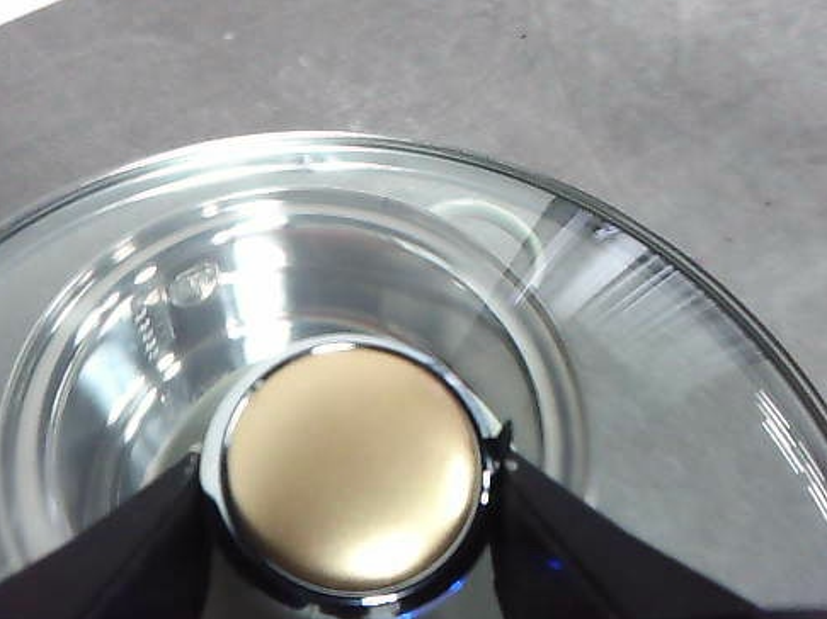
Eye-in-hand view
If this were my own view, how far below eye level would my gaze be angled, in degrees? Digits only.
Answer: 55
